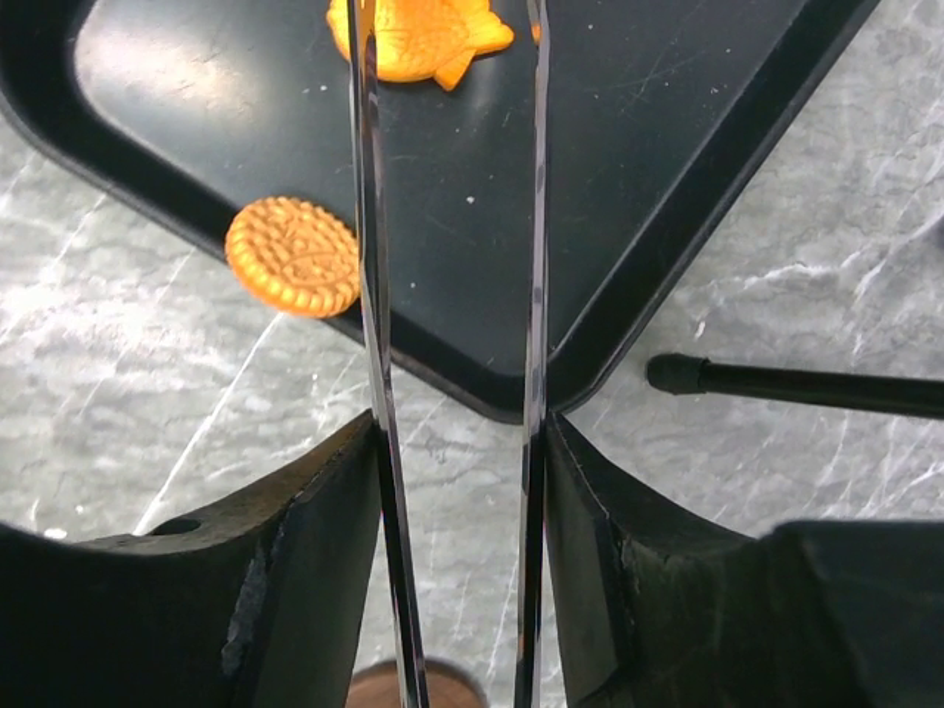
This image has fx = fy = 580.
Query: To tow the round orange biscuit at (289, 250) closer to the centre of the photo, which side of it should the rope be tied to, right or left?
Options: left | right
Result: right
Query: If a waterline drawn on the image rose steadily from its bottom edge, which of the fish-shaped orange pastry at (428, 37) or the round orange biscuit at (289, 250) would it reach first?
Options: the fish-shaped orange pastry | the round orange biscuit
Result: the round orange biscuit
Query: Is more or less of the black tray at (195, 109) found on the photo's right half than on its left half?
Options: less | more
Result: less
